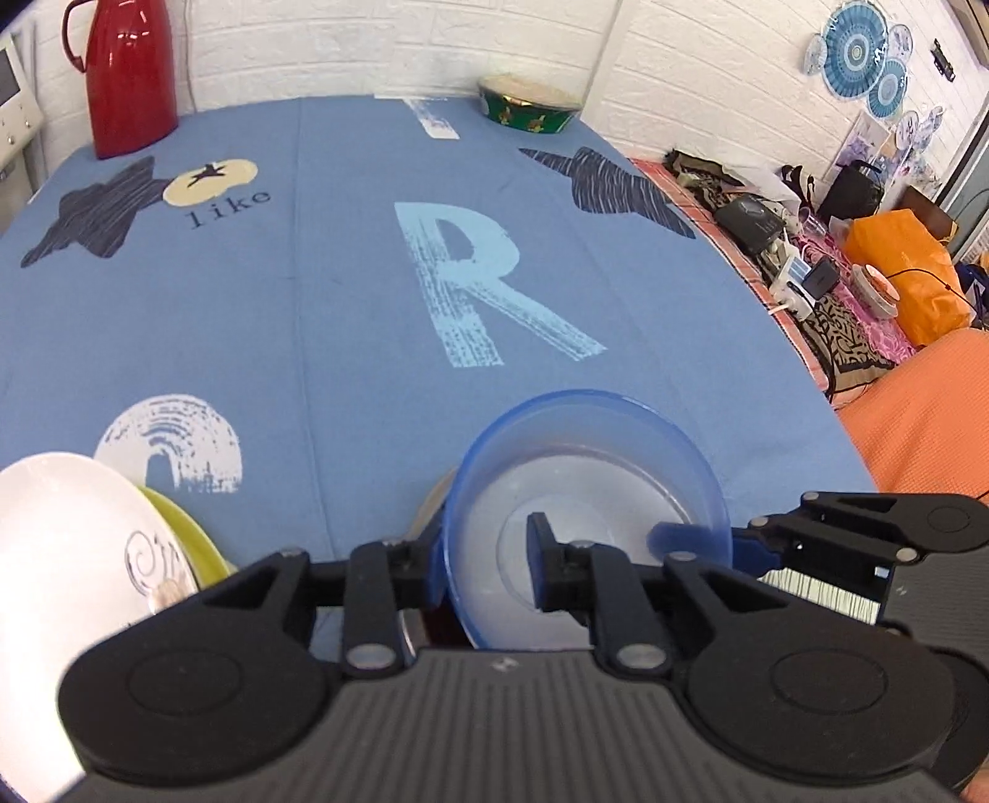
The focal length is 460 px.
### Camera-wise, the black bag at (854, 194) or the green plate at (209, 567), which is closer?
Closer: the green plate

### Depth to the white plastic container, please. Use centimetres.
Estimated at 75 centimetres.

